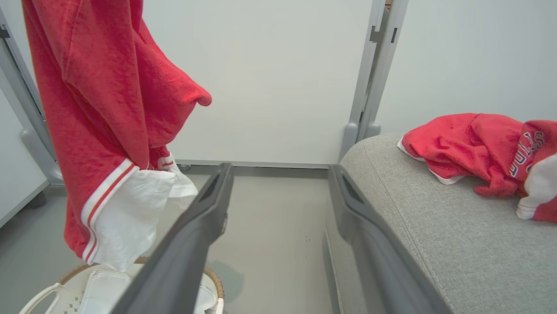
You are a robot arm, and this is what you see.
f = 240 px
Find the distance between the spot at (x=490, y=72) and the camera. 25.2 inches from the camera.
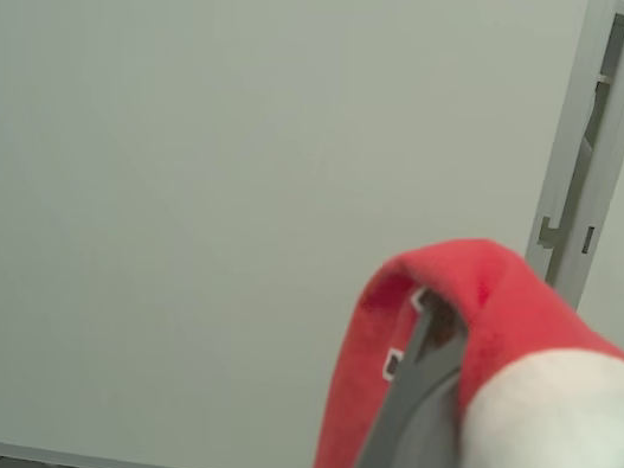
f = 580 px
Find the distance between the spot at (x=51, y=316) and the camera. 30.5 inches from the camera.
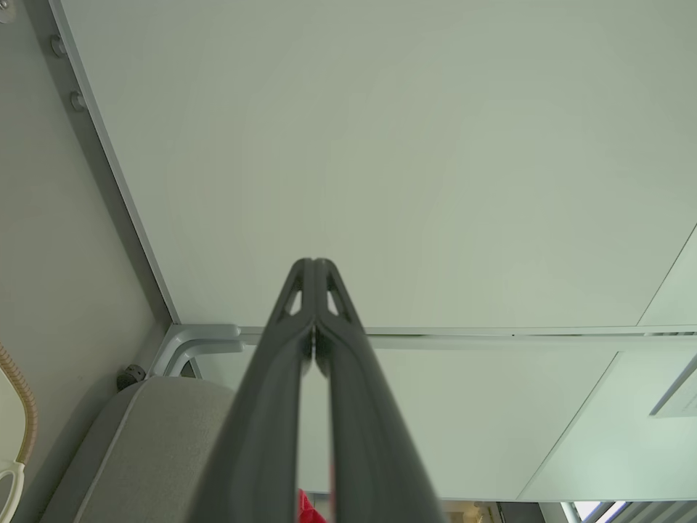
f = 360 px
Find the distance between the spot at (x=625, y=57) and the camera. 21.7 inches from the camera.
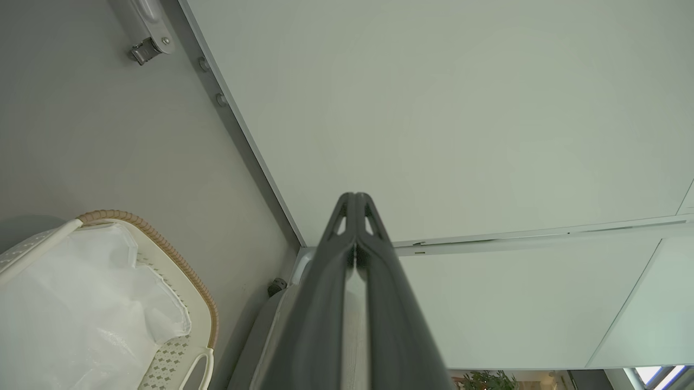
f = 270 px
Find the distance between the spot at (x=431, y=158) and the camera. 27.2 inches from the camera.
